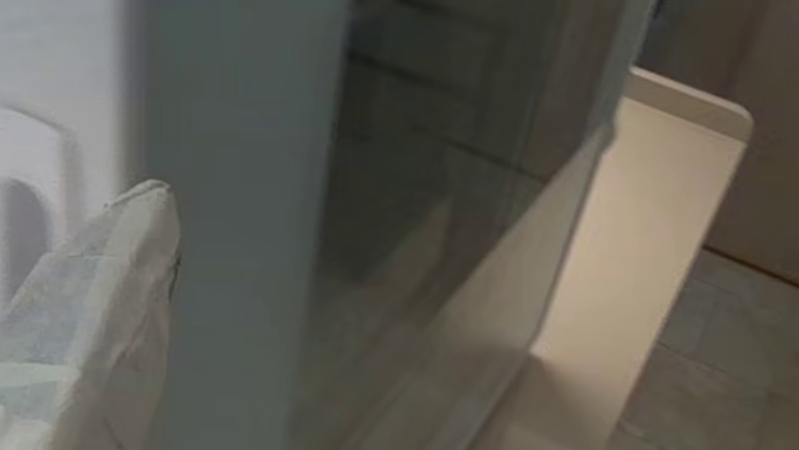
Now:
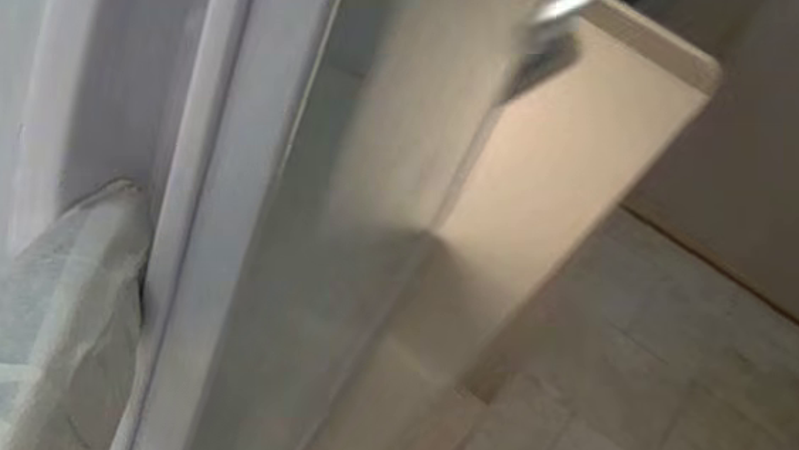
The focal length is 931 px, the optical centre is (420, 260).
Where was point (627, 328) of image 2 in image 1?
[696, 352]
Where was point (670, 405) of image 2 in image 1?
[754, 421]
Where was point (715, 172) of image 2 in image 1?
[751, 182]
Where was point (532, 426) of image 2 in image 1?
out of view
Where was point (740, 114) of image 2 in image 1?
[764, 122]
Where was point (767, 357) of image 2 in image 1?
out of view
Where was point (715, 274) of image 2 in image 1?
[771, 280]
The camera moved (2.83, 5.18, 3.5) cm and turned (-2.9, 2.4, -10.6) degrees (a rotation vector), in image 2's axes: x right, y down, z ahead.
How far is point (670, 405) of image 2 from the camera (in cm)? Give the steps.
In image 1: (754, 421)
Lens distortion: small
With the camera's turn undone = (754, 421) rotated by (2.9, -2.4, 10.6) degrees = (678, 425)
Parallax in y = 425 - 405 = 20 px
Pixels from centre = 425 - 260 = 165 px
Depth = (focal length * move down - pixels from centre * move ahead) / parallax = (931 * 5.18 - 165 * 3.5) / 20 = (4822.58 - 577.5) / 20 = 4245.08 / 20 = 212.3 cm
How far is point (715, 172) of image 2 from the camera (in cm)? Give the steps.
In image 1: (751, 182)
Lens distortion: small
With the camera's turn undone = (751, 182) rotated by (2.9, -2.4, 10.6) degrees = (722, 194)
Parallax in y = 194 - 172 = 22 px
Pixels from centre = 194 - 260 = -66 px
Depth = (focal length * move down - pixels from centre * move ahead) / parallax = (931 * 5.18 - (-66) * 3.5) / 22 = (4822.58 - (-231)) / 22 = 5053.58 / 22 = 229.7 cm
